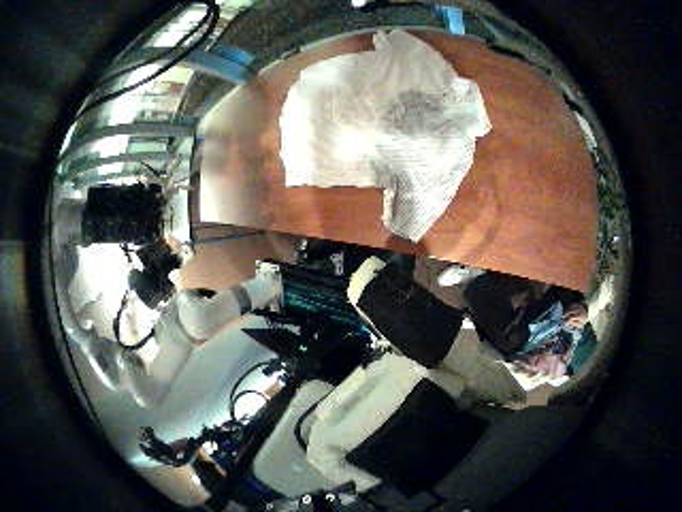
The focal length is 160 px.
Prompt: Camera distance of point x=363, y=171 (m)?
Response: 0.294

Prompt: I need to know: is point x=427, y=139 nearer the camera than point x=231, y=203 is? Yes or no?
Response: yes

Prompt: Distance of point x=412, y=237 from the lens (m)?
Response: 0.278

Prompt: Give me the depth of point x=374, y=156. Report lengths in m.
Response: 0.278

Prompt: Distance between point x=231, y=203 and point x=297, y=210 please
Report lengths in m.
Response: 0.329

